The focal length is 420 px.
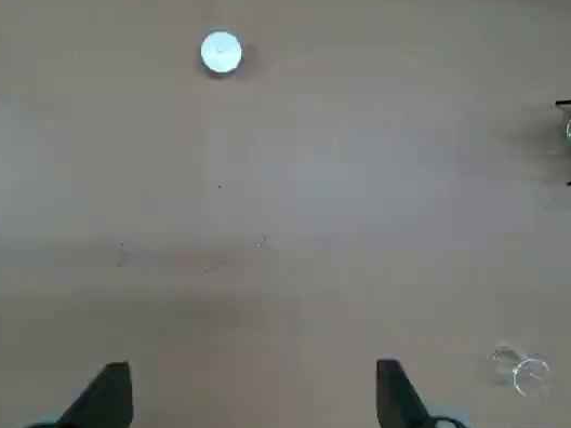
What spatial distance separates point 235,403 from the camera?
22.96 inches

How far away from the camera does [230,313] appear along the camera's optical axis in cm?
58.2

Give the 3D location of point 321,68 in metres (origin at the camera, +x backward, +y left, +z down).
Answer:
(-0.584, -0.050, -0.203)

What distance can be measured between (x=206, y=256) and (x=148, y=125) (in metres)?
0.197

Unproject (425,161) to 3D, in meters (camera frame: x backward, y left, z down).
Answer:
(-0.591, -0.197, -0.074)

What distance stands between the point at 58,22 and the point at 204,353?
501mm

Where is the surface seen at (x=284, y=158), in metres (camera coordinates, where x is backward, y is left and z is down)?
(-0.583, 0.001, -0.077)

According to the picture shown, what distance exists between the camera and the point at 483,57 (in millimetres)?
594

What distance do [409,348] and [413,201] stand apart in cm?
20.9

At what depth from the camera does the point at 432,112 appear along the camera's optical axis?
591mm

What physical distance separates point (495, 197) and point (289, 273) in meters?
0.313

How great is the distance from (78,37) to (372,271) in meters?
0.521

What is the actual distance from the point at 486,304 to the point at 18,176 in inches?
26.71

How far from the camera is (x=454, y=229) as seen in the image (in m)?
0.594

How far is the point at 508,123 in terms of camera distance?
596 millimetres

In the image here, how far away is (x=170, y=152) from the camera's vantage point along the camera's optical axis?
0.577m

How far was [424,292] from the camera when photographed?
0.593 meters

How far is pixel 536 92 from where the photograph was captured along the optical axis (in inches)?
23.52
